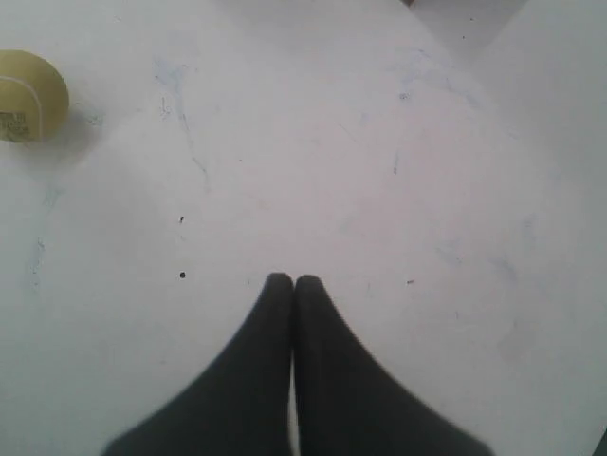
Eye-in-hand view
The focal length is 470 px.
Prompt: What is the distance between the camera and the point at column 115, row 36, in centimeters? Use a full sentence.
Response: The point at column 115, row 36 lies at roughly 40.9 centimeters from the camera.

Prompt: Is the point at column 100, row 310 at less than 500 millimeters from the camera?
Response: yes

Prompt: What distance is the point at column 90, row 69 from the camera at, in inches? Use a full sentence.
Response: The point at column 90, row 69 lies at roughly 15.6 inches from the camera.

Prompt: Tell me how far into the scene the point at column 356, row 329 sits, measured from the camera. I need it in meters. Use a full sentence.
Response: In camera coordinates, the point at column 356, row 329 has a depth of 0.393 meters.

